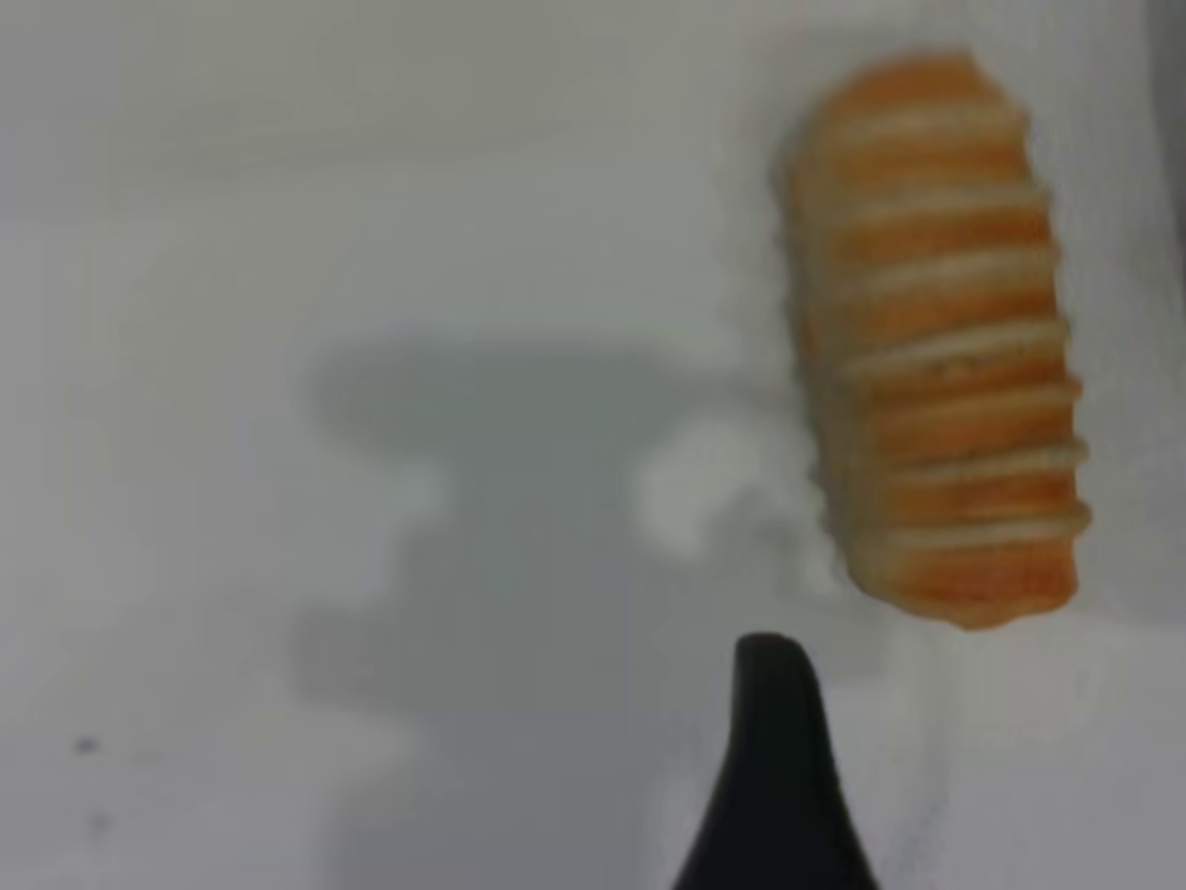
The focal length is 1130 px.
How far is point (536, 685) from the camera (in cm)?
30.6
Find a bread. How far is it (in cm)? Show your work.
Position in the image: (933, 329)
Edges: (892, 60), (979, 628)
Size in pixels = √((979 − 892)² + (628 − 60)²) = 575 px
Real size ≈ 14.6 cm
Distance from the camera = focal length × real size / size in pixels = 1130 × 14.6 / 575 = 28.7 cm
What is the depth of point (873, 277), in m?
0.282
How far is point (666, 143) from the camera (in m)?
0.318
